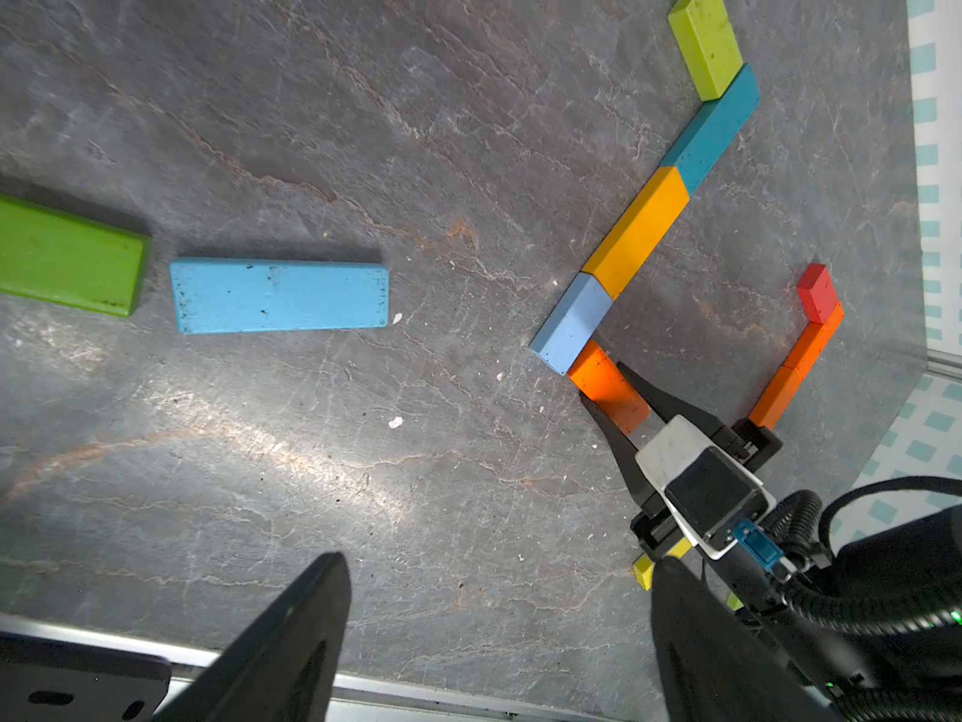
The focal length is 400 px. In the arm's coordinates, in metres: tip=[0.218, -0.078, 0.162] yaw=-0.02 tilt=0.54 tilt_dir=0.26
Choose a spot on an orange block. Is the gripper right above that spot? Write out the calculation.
Orange block: pixel (609, 389)
Where the gripper would land: (356, 365)
Gap right in the image ≈ 0.173 m
Gap up in the image ≈ -0.044 m
Image right, in the arm's axes = (cos(yaw), sin(yaw)) = (cos(-0.02), sin(-0.02)) = (1.000, -0.020)
Image up, in the arm's axes = (-sin(yaw), cos(yaw)) = (0.020, 1.000)
Move = gap right × image right + gap up × image up = 0.173 × (1.000, -0.020) + (-0.044) × (0.020, 1.000) = (0.172, -0.047) m
Goal = tip + move = (0.218, -0.078) + (0.172, -0.047) = (0.390, -0.125) m
Length of the move = √(0.172² + (-0.047)²) = 0.178 m
Lined up (within 0.02 m)? 0.178 ≥ 0.02, so no
